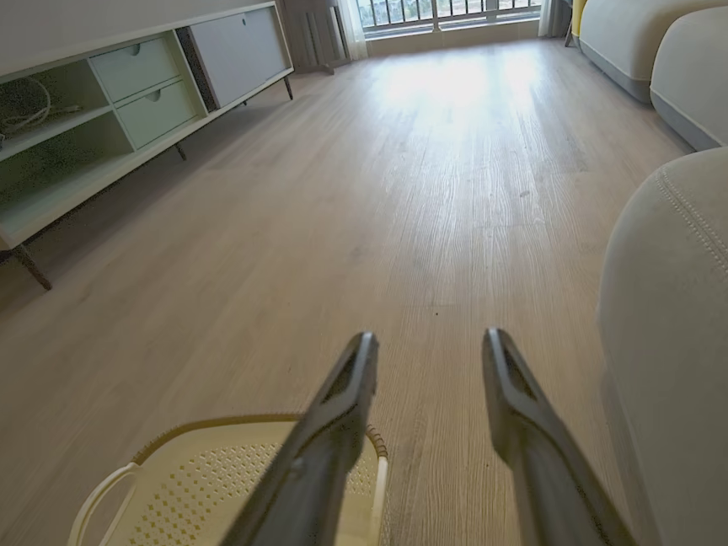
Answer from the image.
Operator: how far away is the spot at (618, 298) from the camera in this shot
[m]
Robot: 0.444
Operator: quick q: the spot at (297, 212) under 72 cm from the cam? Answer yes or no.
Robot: no
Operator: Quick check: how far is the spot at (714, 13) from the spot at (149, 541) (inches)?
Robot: 66.8
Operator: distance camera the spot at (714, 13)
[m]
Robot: 1.026
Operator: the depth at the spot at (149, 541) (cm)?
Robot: 49.5
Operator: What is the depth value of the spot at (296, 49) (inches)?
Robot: 129.5
